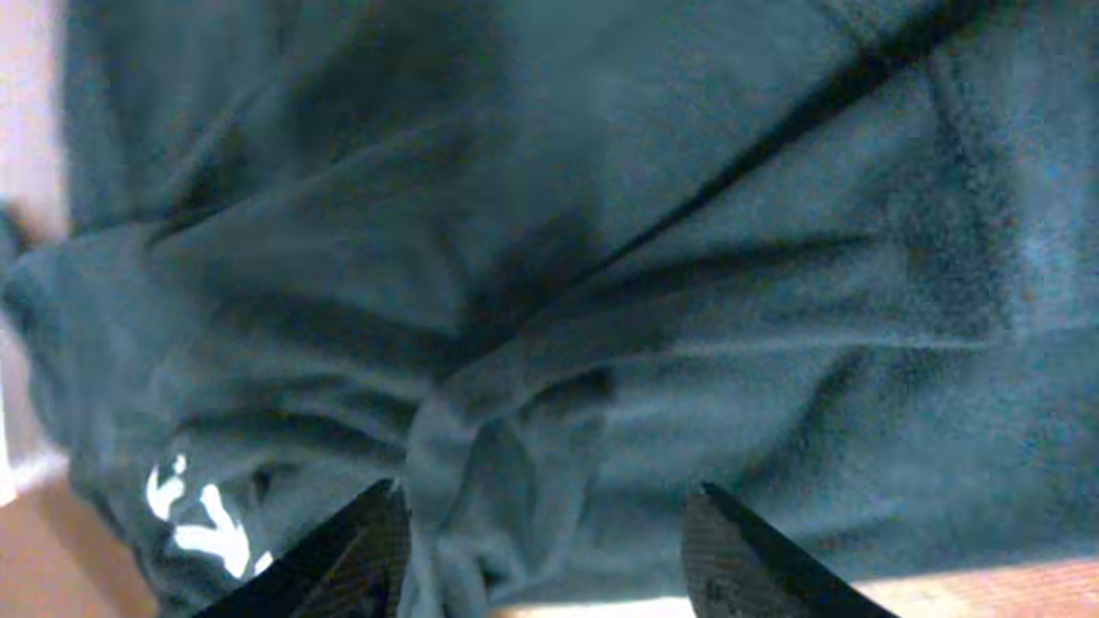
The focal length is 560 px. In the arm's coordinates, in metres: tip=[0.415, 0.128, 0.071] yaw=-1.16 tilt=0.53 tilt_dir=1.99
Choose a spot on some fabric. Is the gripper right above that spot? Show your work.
Fabric: at (546, 258)
Going straight down, the gripper lands at: (671, 351)
Error right in the picture ≈ -0.044 m
Error up in the picture ≈ 0.015 m
Picture right, in the arm's axes = (cos(yaw), sin(yaw)) = (cos(-1.16), sin(-1.16)) = (0.399, -0.917)
Picture up, in the arm's axes = (-sin(yaw), cos(yaw)) = (0.917, 0.399)
Move = error right * picture right + error up * picture up = -0.044 * (0.399, -0.917) + 0.015 * (0.917, 0.399) = (-0.004, 0.046) m
Target = tip + move = (0.415, 0.128) + (-0.004, 0.046) = (0.411, 0.174) m
Distance to move = sqrt((-0.004)^2 + 0.046^2) = 0.046 m
Lined up (within 0.02 m)? 0.046 >= 0.02, so no
